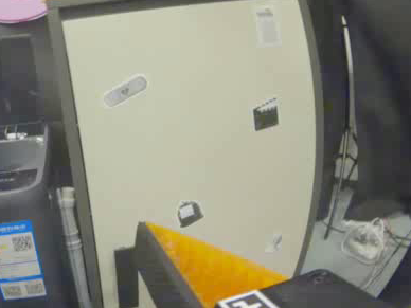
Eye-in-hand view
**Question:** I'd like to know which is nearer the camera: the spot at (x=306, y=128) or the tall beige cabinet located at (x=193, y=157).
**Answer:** That's the tall beige cabinet located at (x=193, y=157).

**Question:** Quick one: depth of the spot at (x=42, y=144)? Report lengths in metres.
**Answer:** Somewhere near 0.577 metres.

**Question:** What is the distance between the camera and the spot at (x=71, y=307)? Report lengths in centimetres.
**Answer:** Approximately 50.1 centimetres.

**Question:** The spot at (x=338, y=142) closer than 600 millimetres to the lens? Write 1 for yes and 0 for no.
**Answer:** 0

